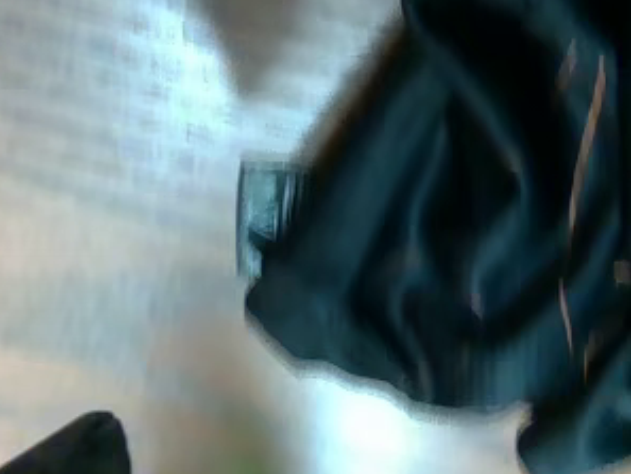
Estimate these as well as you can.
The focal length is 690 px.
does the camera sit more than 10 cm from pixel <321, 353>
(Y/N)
Y.
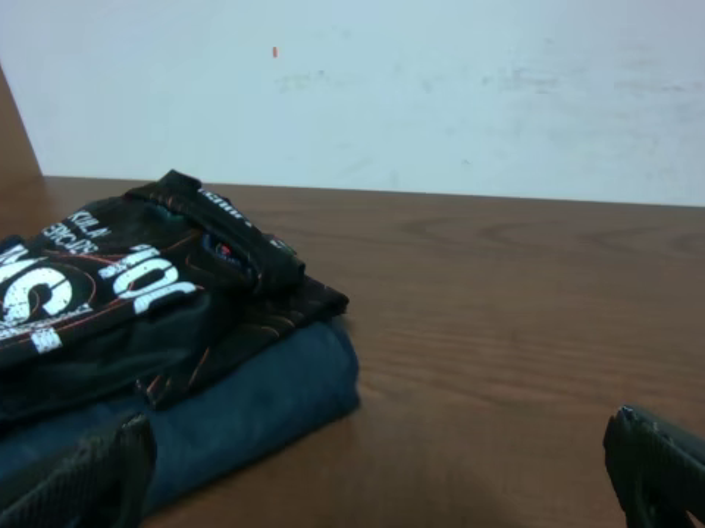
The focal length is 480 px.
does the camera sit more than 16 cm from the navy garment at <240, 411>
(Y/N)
Y.
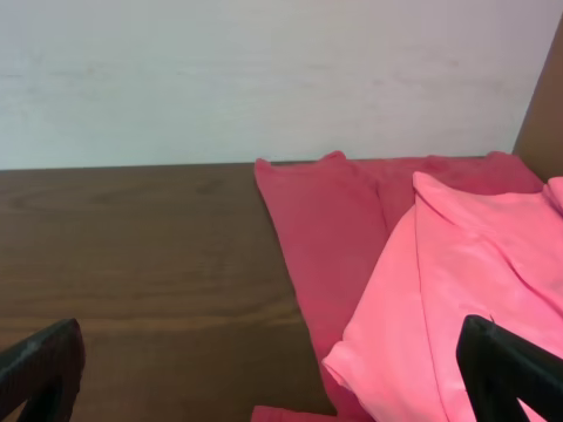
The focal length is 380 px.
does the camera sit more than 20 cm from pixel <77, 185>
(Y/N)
Y.
